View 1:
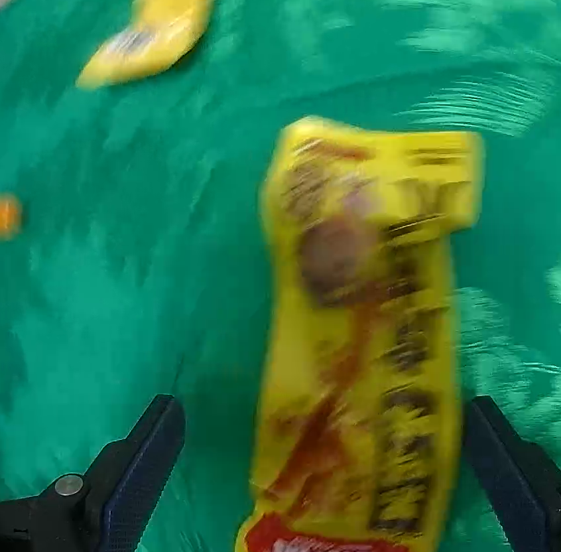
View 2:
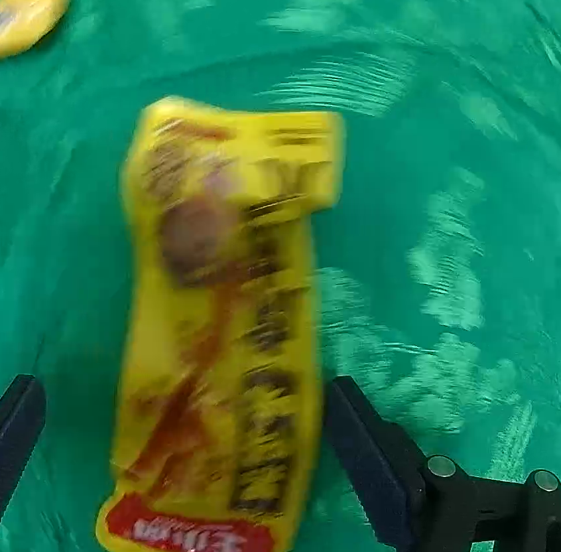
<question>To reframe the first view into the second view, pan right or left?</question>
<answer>right</answer>
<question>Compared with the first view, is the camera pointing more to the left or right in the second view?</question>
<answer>right</answer>
